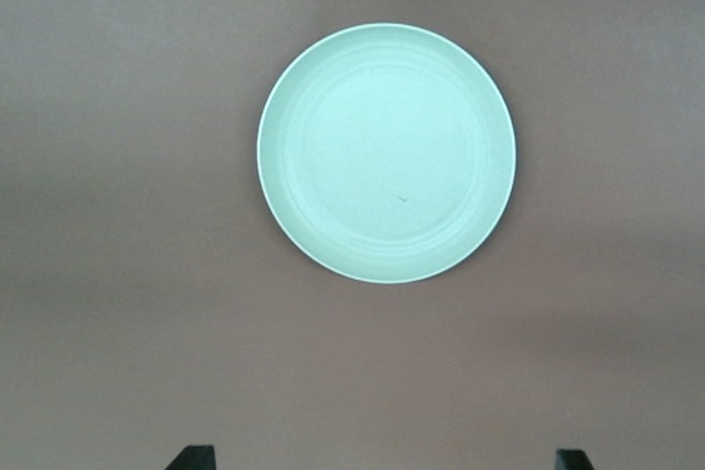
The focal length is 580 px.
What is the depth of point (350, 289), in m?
0.555
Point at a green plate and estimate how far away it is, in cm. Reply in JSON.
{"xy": [385, 155], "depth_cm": 52.2}
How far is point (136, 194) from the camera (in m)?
0.534
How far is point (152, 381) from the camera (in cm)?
57.6
